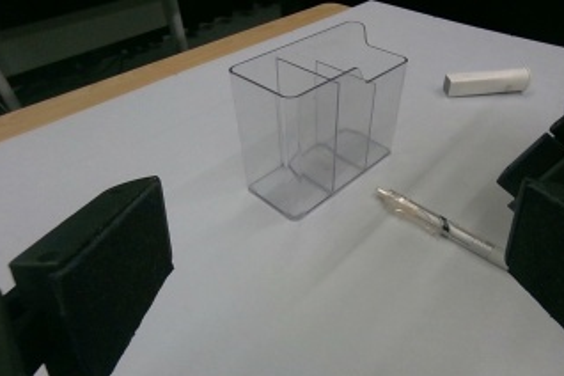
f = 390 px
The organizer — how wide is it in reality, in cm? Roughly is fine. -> About 13 cm
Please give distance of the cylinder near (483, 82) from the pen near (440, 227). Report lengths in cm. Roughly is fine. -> About 23 cm
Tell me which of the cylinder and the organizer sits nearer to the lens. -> The organizer
